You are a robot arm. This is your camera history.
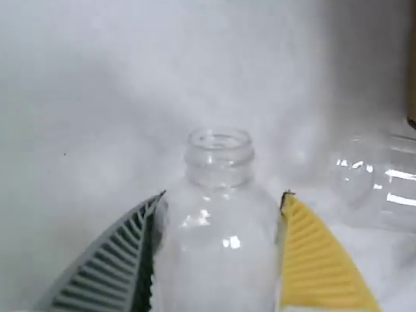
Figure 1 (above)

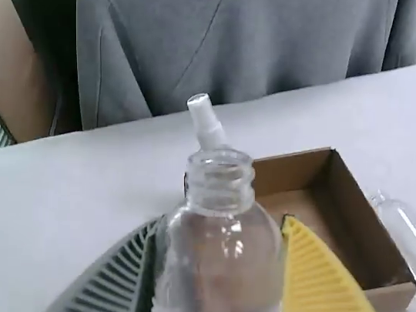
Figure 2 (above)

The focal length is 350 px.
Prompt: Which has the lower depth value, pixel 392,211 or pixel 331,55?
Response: pixel 392,211

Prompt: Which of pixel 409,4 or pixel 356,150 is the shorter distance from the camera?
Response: pixel 356,150

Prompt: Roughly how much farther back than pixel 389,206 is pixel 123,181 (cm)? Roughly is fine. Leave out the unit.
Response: 8

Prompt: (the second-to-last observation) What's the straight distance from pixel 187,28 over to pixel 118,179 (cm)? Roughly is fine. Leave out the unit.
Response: 8

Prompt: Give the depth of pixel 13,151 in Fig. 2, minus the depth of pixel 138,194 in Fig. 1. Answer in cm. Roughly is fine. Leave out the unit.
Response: 35

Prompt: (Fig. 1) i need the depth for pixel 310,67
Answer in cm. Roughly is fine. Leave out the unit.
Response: 15

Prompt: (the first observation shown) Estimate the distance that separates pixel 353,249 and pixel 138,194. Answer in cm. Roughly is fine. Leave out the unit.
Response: 12

